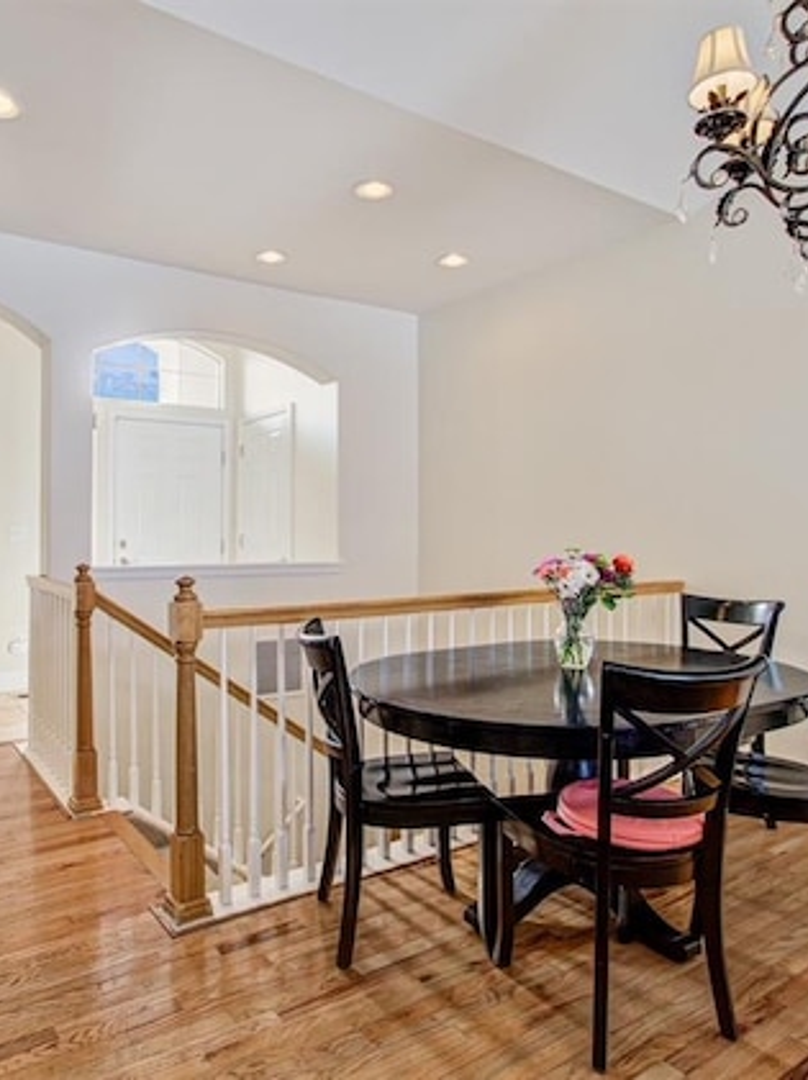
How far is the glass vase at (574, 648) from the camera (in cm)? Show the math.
Opposite edges: (574, 617), (574, 671)
Physical size ≈ 19.0 cm
Size in pixels = 671 - 617 = 54 px
Focal length ≈ 750 px
Depth = focal length × physical size / size in pixels = 750 × 19.0 / 54 = 263.9 cm
